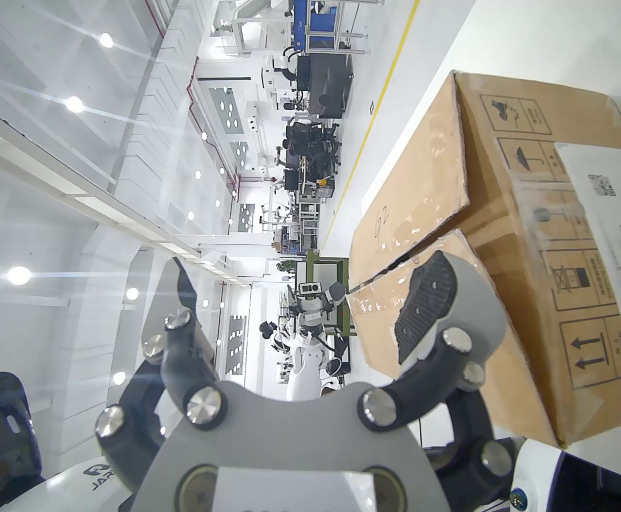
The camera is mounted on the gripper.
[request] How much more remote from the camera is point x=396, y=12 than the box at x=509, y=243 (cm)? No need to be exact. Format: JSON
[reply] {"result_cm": 175}
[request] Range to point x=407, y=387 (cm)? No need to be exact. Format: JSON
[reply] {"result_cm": 6}
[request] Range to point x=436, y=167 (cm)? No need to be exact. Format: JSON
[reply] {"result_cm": 18}
